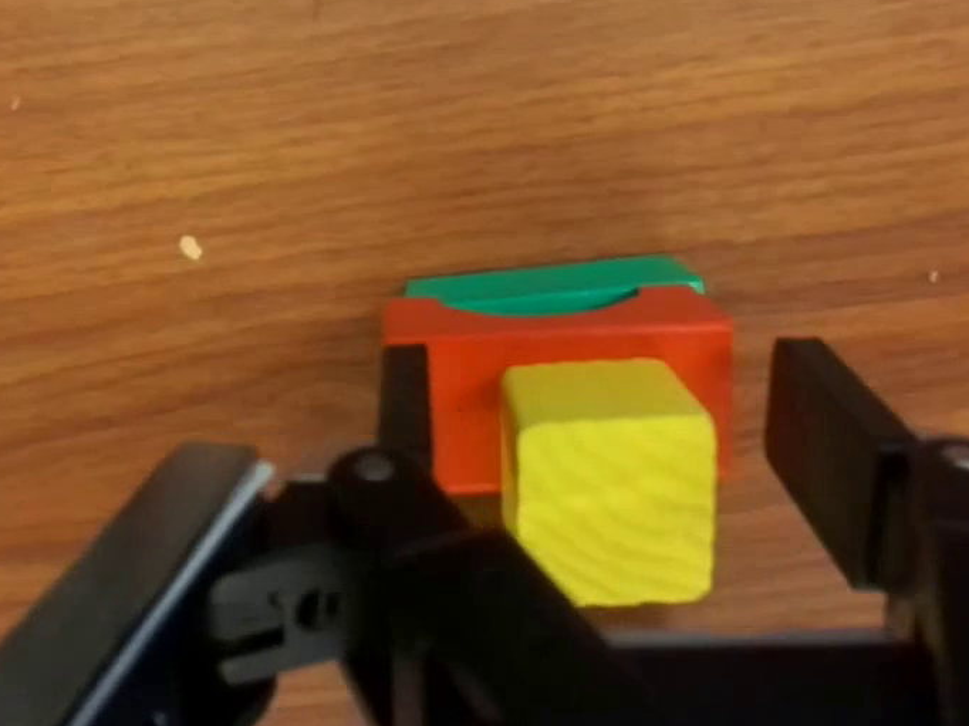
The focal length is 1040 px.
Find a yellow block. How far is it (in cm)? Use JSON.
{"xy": [604, 424], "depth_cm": 15.3}
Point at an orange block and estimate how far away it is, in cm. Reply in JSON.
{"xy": [668, 324], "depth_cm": 17.8}
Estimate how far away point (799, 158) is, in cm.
22.9
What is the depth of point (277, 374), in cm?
23.8
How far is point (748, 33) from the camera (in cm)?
22.3
